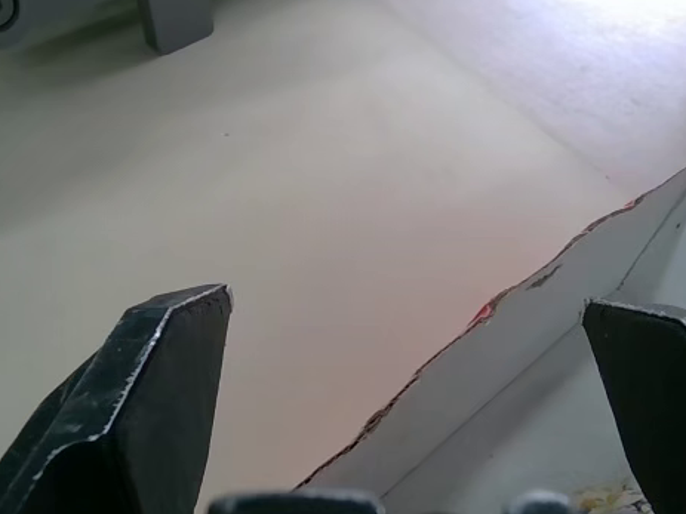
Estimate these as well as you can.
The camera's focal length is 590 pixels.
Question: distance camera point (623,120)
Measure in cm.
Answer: About 34 centimeters.

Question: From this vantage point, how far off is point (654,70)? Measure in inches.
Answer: 15 inches from the camera.

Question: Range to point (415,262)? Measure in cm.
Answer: 25 centimeters.

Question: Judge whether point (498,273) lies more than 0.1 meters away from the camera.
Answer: yes

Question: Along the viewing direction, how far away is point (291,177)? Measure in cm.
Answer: 28 centimeters, roughly.

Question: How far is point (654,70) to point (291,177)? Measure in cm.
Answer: ~26 centimeters

